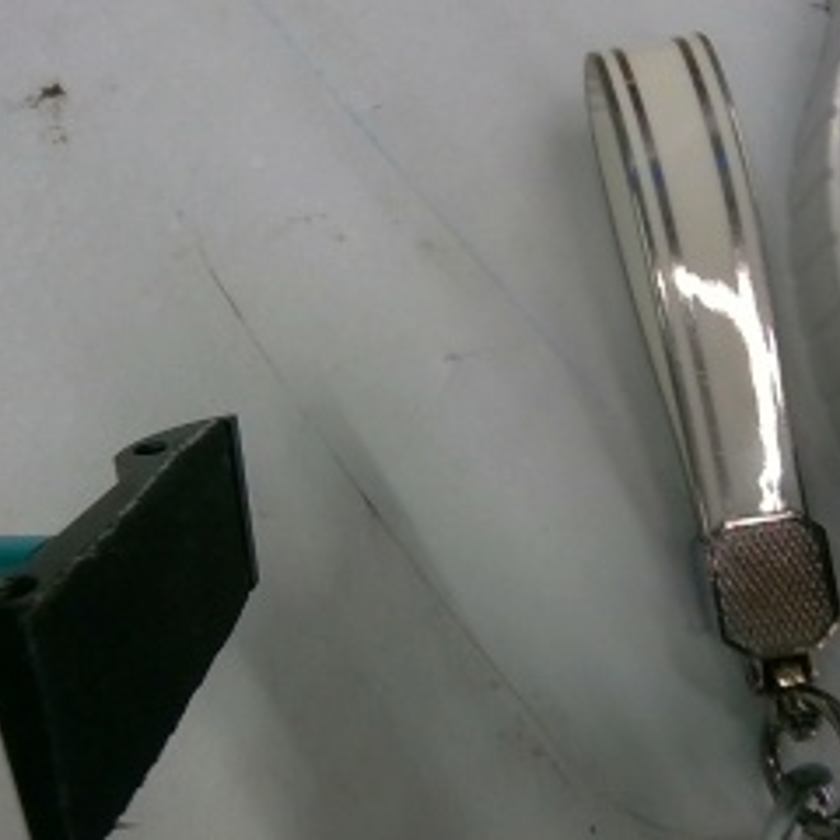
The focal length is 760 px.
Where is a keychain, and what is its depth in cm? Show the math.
Position in the image: (663, 131)
Opposite edges: (681, 453), (790, 428)
Apparent size = √((790 − 681)² + (453 − 428)²) = 112 px
Physical size ≈ 1.5 cm
Distance from the camera = focal length × physical size / apparent size = 760 × 1.5 / 112 = 10.2 cm
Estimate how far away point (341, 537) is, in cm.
11.2
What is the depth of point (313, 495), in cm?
11.4
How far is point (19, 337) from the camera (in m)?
0.12
